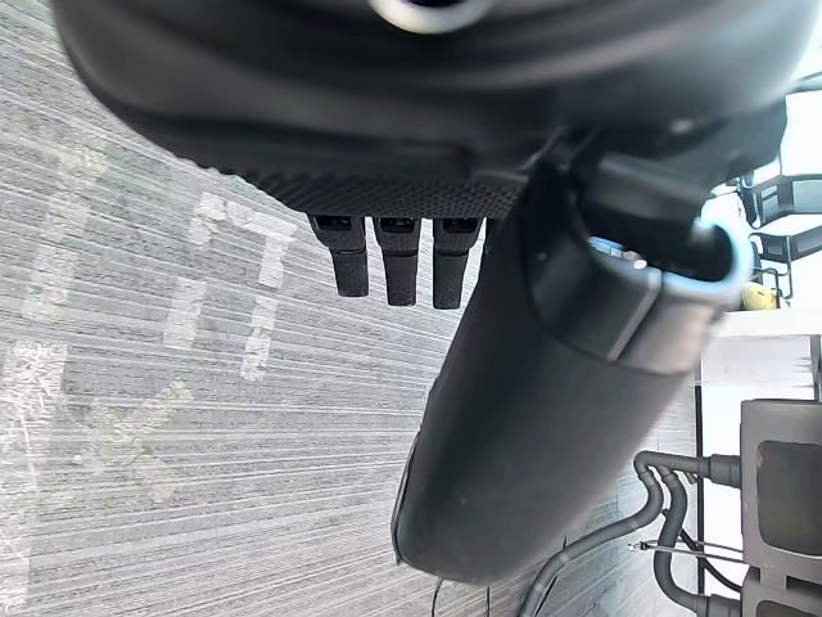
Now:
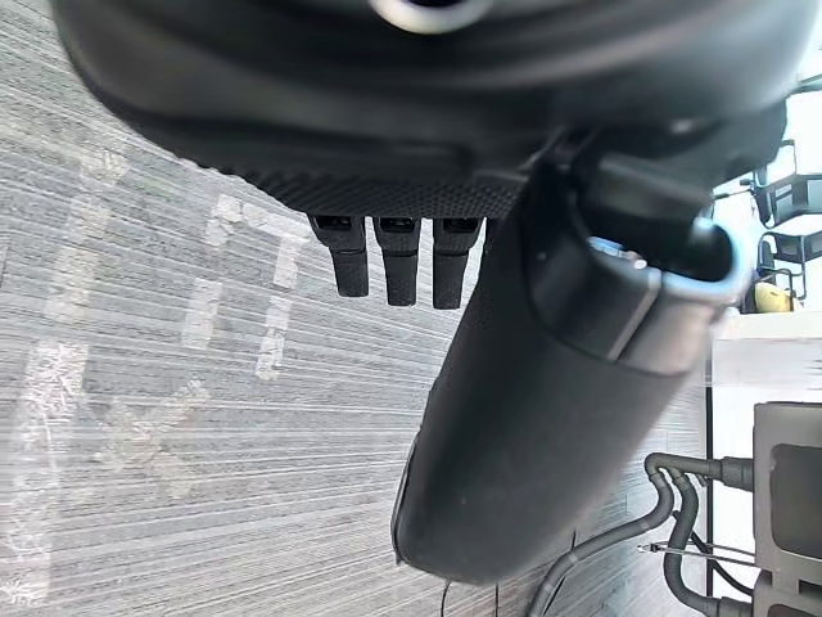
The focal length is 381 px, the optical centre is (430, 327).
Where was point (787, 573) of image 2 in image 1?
[775, 570]
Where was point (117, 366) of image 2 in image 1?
[97, 367]
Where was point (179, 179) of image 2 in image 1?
[160, 177]
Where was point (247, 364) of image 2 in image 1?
[231, 364]
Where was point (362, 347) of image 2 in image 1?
[351, 347]
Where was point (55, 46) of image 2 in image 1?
[35, 43]
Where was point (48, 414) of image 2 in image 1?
[25, 416]
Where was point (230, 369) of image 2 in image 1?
[214, 370]
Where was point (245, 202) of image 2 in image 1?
[229, 200]
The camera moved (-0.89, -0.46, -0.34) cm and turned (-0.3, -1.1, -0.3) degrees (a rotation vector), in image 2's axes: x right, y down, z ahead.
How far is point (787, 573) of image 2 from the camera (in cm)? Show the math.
In image 1: (775, 570)
Lens distortion: too large to triangulate
Depth by eye: about 76.3 cm
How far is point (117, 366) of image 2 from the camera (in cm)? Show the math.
In image 1: (97, 367)
Lens distortion: small
With the camera's turn undone = (97, 367) rotated by (0.3, 1.1, 0.3) degrees = (110, 363)
Disparity in x = 110 - 117 = -7 px, too small to triangulate
Depth by eye: about 50.3 cm
